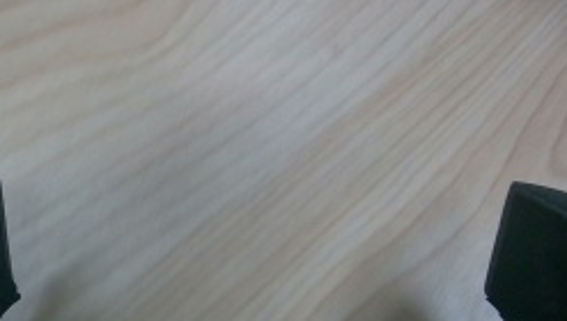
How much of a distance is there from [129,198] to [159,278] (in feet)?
0.066

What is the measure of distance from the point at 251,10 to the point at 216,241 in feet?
0.225

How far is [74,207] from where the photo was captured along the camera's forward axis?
0.108m

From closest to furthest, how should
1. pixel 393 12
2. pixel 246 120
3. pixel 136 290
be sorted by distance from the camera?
pixel 136 290 < pixel 246 120 < pixel 393 12

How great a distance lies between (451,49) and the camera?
0.483ft

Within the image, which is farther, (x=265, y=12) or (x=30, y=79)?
(x=265, y=12)

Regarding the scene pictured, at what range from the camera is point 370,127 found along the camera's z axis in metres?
0.131

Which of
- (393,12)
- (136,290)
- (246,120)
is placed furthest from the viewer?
(393,12)

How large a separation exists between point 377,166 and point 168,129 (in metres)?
0.052

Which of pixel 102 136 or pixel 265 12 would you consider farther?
pixel 265 12

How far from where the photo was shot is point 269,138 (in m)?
0.125

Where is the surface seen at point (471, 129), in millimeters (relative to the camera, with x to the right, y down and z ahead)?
(47, -8, 136)

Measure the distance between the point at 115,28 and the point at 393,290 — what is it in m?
0.097

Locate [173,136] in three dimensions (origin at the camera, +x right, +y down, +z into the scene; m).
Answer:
(-0.027, -0.006, 0.120)

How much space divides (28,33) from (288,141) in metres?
0.076

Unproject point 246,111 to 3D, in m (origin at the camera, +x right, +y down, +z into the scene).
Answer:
(-0.010, -0.012, 0.127)

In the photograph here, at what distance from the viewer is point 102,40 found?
0.426ft

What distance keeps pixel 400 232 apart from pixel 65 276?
0.076m

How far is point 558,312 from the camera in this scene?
8.1 centimetres

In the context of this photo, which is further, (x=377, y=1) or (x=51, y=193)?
(x=377, y=1)

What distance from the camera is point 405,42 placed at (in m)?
0.146

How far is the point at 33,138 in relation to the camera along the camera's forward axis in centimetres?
11.4

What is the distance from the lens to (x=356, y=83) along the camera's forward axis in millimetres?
137
